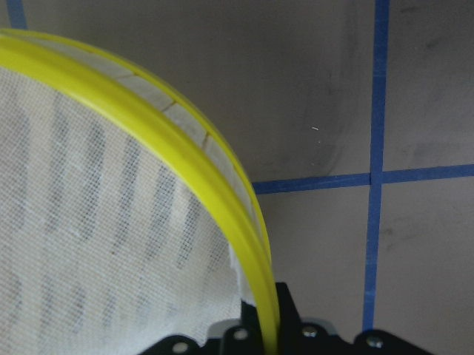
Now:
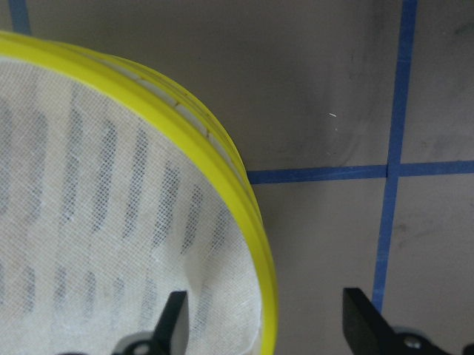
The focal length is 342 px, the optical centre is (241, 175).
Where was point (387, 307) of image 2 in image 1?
[379, 308]
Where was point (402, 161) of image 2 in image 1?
[384, 169]
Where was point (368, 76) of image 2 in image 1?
[346, 91]
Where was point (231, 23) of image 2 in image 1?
[216, 49]
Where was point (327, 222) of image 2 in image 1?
[316, 229]
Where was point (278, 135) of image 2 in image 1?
[265, 149]
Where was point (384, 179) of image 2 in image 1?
[368, 186]
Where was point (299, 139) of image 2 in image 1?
[285, 152]
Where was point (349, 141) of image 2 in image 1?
[333, 152]
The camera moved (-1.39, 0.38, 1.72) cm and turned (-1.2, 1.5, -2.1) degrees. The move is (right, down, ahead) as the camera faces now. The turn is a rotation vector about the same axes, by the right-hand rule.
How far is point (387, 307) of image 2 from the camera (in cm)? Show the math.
Match in image 1: (379, 308)
Lens distortion: small
Corrected for the turn = (379, 308) rotated by (1.2, -1.5, 2.1) degrees = (363, 303)
Shift in x = 363 - 387 = -24 px
Pixels from centre = 363 - 241 = 122 px
Depth = (focal length * move right - pixels from centre * move ahead) / shift = (342 * (-1.39) - 122 * 1.72) / (-24) = (-475.38 - 209.84) / (-24) = -685.22 / (-24) = 28.6 cm
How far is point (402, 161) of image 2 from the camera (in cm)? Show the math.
Match in image 1: (384, 169)
Lens distortion: small
Corrected for the turn = (384, 169) rotated by (1.2, -1.5, 2.1) degrees = (374, 167)
Shift in x = 374 - 402 = -28 px
Pixels from centre = 374 - 241 = 133 px
Depth = (focal length * move right - pixels from centre * move ahead) / shift = (342 * (-1.39) - 133 * 1.72) / (-28) = (-475.38 - 228.76) / (-28) = -704.14 / (-28) = 25.1 cm
